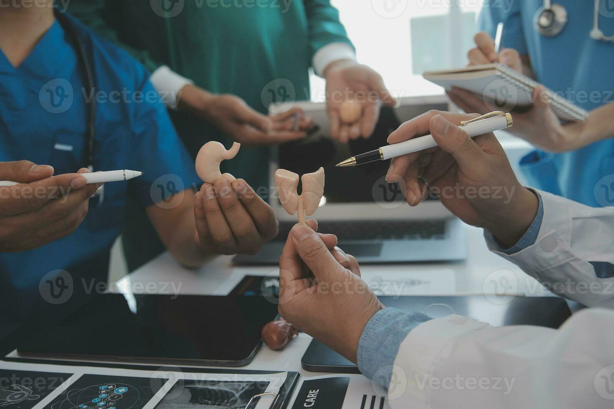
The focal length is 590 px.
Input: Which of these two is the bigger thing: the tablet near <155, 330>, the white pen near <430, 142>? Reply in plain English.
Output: Between the tablet near <155, 330> and the white pen near <430, 142>, the one that would be longer end to end is the tablet.
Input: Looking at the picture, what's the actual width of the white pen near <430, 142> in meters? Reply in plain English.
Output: The white pen near <430, 142> has a width of 0.01 meters.
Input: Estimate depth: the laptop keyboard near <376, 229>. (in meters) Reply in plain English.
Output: The camera sees the laptop keyboard near <376, 229> at a depth of 0.82 meters.
